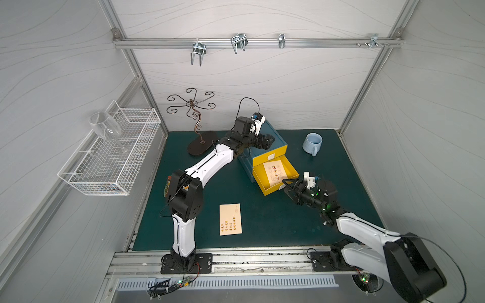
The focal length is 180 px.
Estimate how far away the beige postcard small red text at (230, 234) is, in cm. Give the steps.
Physical size ≈ 9.8 cm
Edges: (219, 235), (241, 233)
Size in the image = √((241 − 219)² + (235 − 233)²) = 22 px
Distance = focal length × physical size ÷ size in the image = 180 × 9.8 ÷ 22 = 80.2 cm
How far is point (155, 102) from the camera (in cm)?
107.4
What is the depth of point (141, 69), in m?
0.927
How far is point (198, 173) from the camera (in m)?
0.531
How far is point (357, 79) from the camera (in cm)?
99.8
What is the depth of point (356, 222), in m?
0.571
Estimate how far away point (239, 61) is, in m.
0.916
